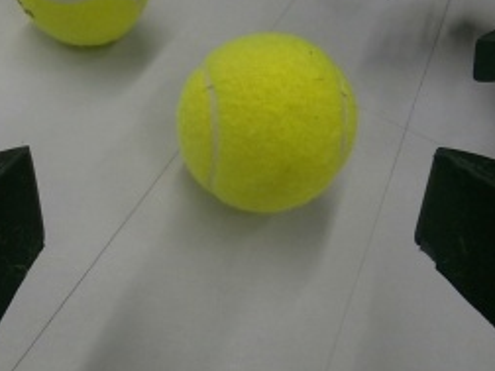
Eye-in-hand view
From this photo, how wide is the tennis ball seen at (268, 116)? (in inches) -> Around 2.4 in across.
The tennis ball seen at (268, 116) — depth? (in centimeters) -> That's 13.3 cm.
